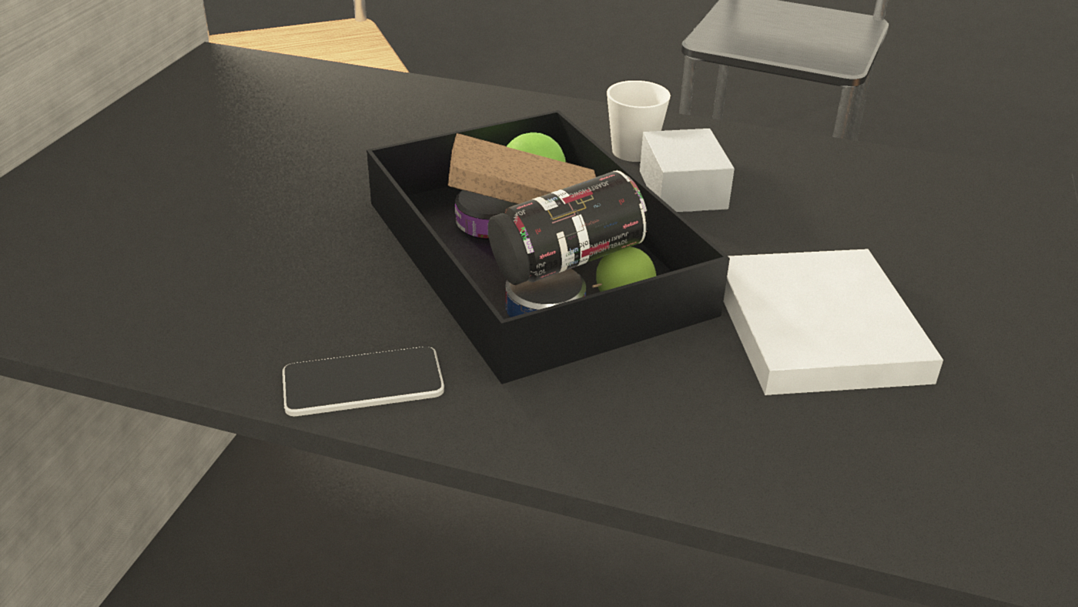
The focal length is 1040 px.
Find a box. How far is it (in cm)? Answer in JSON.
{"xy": [509, 171], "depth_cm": 114.8}
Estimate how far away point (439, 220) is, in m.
1.260
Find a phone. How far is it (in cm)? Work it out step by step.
Pixel: (361, 380)
Opposite edges: (283, 391), (440, 370)
Span in pixels = √((440 - 283)² + (391 - 370)²) = 158 px
True span ≈ 15.0 cm
Distance from the camera = focal length × true span / span in pixels = 1040 × 15.0 / 158 = 98.7 cm
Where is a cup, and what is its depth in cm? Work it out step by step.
Pixel: (634, 118)
Opposite edges: (638, 81), (638, 161)
Span in pixels = 161 - 81 = 80 px
True span ≈ 11.1 cm
Distance from the camera = focal length × true span / span in pixels = 1040 × 11.1 / 80 = 144.3 cm
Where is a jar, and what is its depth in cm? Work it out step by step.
Pixel: (567, 228)
Opposite edges: (493, 254), (644, 201)
Span in pixels = √((644 - 493)² + (254 - 201)²) = 160 px
True span ≈ 16.1 cm
Distance from the camera = focal length × true span / span in pixels = 1040 × 16.1 / 160 = 104.7 cm
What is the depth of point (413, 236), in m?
1.164
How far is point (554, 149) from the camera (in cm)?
125.9
